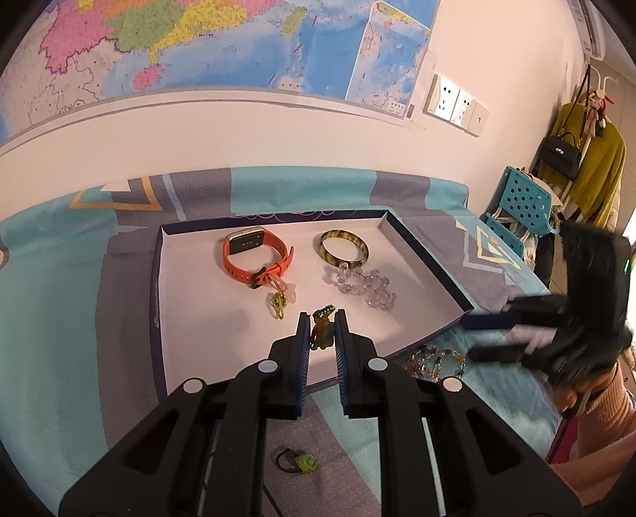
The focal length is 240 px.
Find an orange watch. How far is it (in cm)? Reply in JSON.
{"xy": [239, 241], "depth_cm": 23.8}
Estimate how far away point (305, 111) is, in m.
0.301
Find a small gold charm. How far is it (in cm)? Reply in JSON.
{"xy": [279, 300], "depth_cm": 21.1}
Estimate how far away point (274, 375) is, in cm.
7.5
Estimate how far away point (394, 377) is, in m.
0.071
